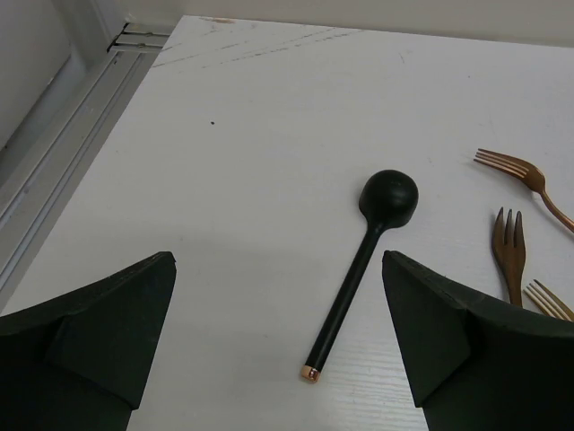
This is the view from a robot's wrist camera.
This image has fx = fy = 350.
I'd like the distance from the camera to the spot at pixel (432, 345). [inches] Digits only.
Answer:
3.9
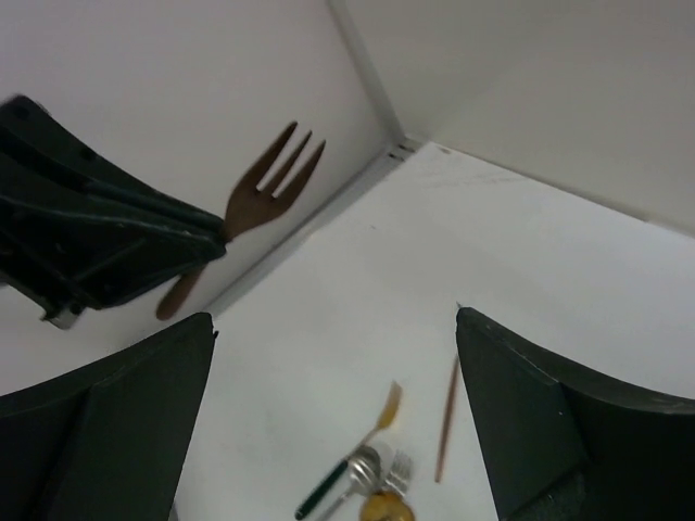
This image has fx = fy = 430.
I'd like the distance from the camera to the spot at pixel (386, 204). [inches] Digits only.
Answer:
30.7
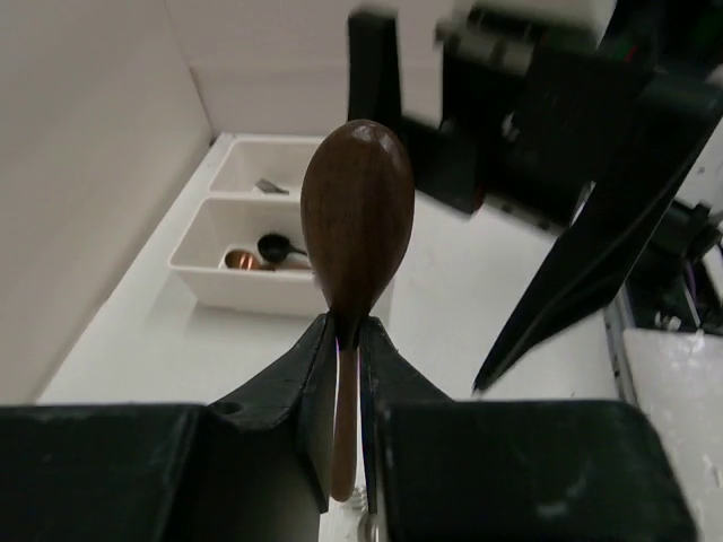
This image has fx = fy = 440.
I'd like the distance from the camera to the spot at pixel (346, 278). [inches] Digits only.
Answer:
5.0
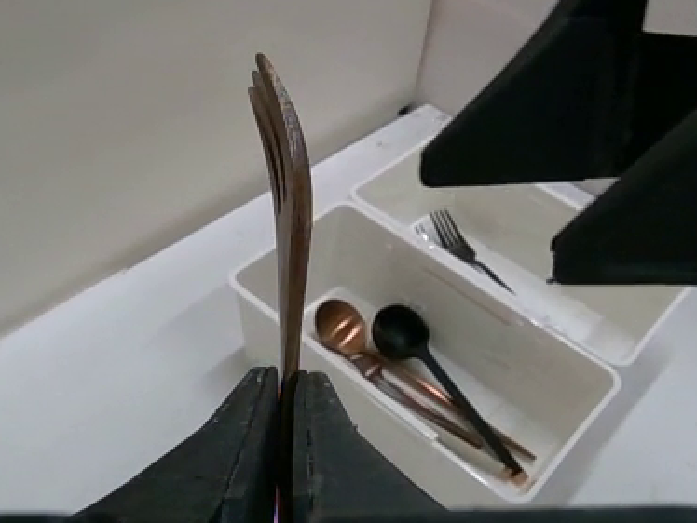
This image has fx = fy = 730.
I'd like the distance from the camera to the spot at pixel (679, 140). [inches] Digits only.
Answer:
6.3
